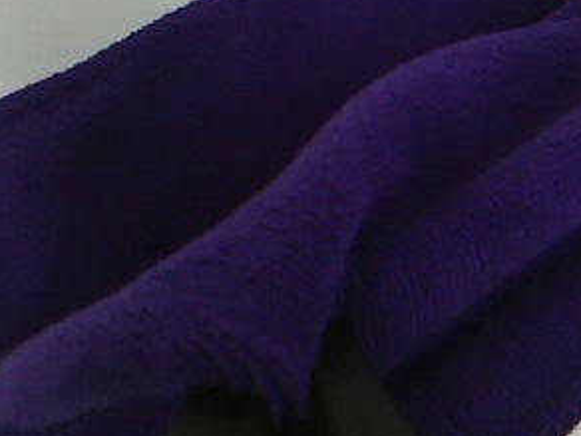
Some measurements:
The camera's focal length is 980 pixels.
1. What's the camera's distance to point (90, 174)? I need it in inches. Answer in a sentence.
Point (90, 174) sits about 8.7 inches away.
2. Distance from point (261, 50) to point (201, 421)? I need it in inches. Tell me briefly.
approx 5.8 inches
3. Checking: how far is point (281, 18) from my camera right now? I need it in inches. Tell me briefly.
Depth: 9.1 inches.
